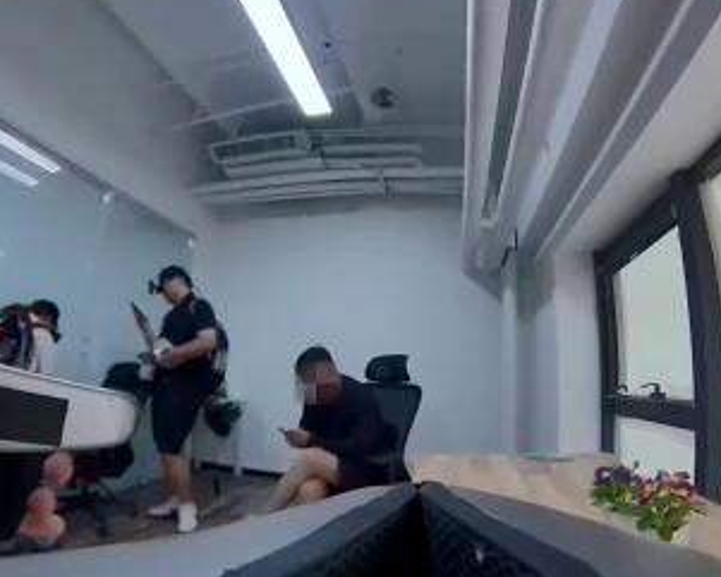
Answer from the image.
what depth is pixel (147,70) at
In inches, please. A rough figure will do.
111 inches

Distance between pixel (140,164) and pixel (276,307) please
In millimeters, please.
1773 millimeters

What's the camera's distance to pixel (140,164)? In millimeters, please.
2912 millimeters

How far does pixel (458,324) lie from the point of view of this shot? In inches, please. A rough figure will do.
118 inches

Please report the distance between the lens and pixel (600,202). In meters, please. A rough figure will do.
1.29 meters

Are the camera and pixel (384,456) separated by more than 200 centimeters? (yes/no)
no

